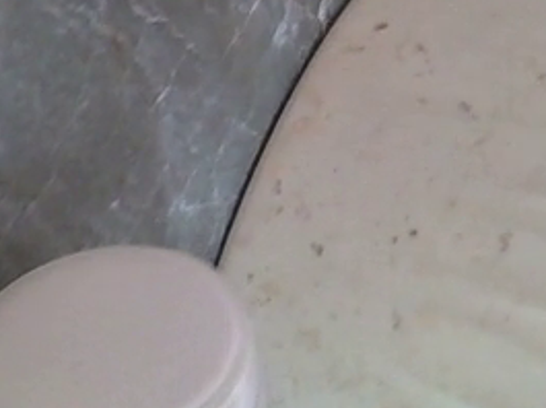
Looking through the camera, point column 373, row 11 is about 7.4 inches away.
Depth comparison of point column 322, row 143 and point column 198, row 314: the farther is point column 322, row 143.
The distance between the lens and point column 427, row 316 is 6.2 inches.
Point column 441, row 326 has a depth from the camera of 6.1 inches.
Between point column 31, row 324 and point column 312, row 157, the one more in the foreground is point column 31, row 324.
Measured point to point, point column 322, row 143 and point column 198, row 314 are 2.9 inches apart.
